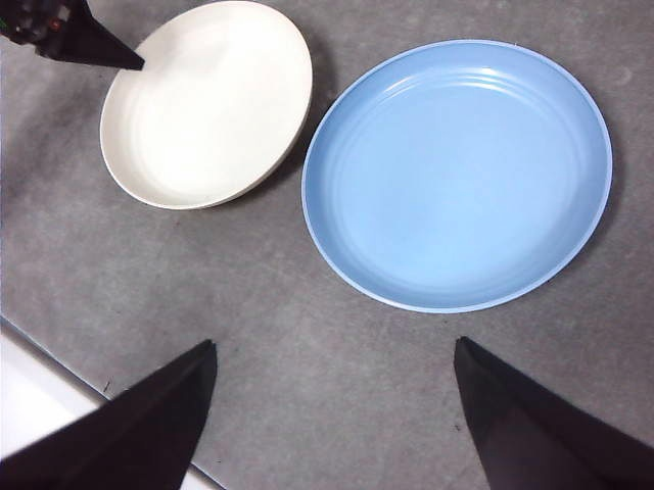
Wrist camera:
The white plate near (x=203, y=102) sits 424 mm from the camera.
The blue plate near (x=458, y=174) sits 325 mm from the camera.
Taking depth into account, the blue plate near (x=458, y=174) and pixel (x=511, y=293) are 97 mm apart.
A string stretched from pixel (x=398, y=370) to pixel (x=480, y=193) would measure 132 mm.
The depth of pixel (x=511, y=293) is 272 mm.
